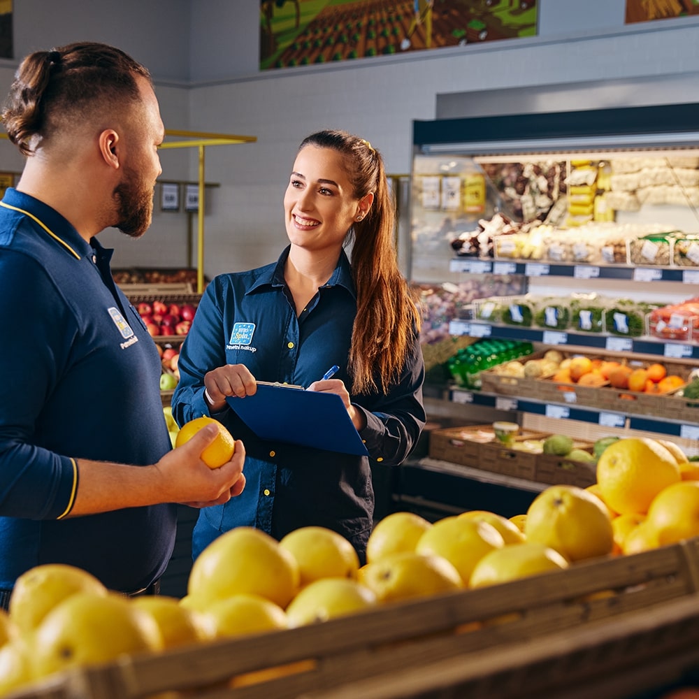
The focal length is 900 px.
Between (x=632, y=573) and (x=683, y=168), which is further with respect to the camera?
(x=683, y=168)

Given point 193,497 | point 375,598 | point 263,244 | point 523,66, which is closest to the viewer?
point 375,598

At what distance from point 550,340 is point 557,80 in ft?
6.61

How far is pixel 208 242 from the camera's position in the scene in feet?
28.9

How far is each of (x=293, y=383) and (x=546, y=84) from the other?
3261mm

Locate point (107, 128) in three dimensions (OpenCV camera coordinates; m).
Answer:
(-0.49, -0.44, 1.82)

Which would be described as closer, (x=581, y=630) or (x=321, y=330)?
(x=581, y=630)

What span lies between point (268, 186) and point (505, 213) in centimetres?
329

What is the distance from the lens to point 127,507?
1740 mm

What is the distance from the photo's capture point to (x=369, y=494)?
2553 millimetres

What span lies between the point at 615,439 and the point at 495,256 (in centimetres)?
122

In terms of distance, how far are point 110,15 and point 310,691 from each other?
8421 mm

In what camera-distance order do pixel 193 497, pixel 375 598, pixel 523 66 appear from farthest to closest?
pixel 523 66 > pixel 193 497 > pixel 375 598

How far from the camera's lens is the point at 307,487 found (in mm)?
2420

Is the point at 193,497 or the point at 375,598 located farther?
the point at 193,497

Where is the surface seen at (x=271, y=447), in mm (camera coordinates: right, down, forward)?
(-209, 261, 2426)

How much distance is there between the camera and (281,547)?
1.11 m

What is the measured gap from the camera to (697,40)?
17.2ft

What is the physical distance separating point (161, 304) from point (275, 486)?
373 cm

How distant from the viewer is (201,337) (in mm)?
2553

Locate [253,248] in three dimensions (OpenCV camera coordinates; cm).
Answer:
(-88, -92, 827)

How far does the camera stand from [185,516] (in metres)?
4.36

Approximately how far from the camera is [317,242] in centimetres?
253
